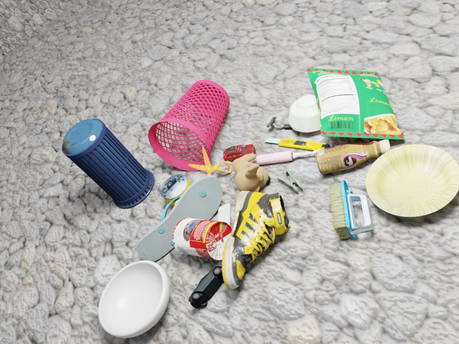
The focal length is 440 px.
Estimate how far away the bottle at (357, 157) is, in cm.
101.3
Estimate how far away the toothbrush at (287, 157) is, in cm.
112.1
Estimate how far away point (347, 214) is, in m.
0.907
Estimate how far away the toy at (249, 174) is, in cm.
108.9
